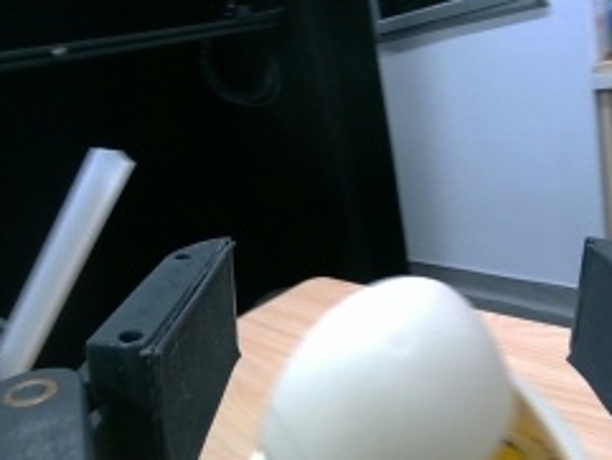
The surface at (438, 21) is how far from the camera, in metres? 1.664 metres
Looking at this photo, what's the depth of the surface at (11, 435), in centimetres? 6.3 centimetres
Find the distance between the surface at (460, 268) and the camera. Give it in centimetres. 195.3 centimetres
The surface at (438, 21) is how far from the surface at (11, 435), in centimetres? 178.7 centimetres
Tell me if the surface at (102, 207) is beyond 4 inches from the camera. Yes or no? Yes
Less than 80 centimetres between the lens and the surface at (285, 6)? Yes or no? No
